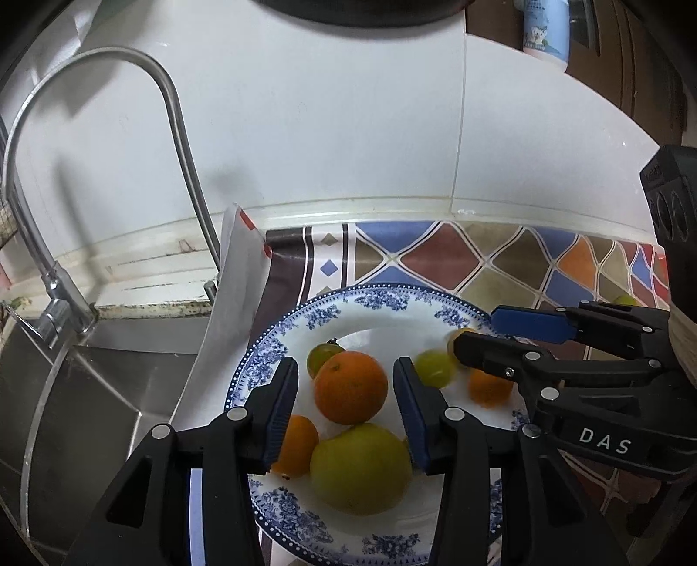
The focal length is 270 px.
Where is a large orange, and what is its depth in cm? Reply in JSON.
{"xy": [350, 387], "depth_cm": 11.8}
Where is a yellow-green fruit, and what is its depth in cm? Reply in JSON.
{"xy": [361, 468], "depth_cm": 9.9}
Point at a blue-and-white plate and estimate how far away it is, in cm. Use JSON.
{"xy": [374, 300], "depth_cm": 22.5}
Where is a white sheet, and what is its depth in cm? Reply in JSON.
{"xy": [230, 304], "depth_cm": 18.6}
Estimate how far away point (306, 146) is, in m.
0.222
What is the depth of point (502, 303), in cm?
22.9
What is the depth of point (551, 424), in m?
0.059
